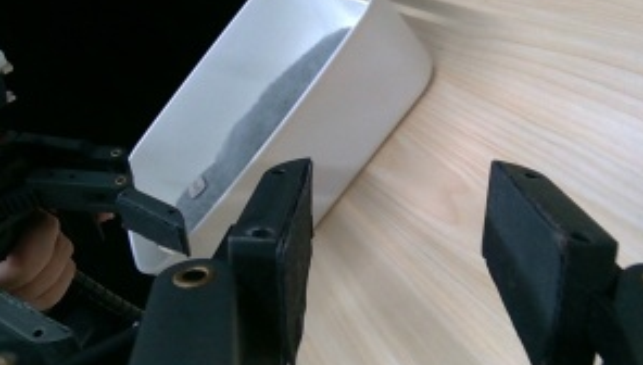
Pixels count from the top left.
range to pixel (x=548, y=85): 29.8 cm
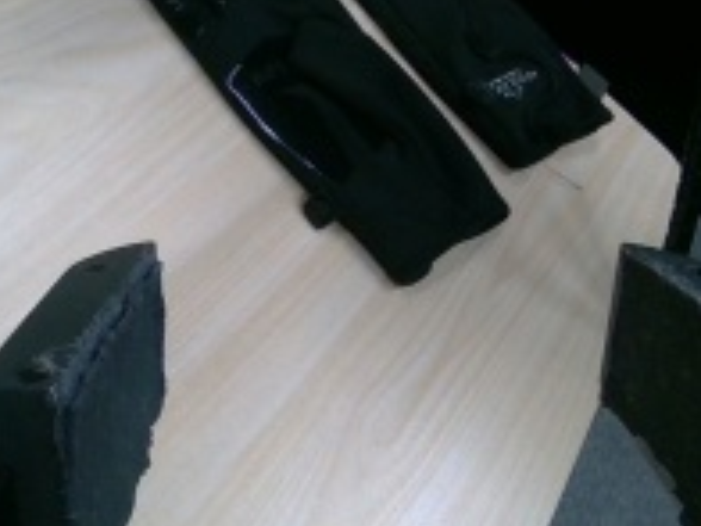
range to pixel (x=137, y=216): 27.2 cm
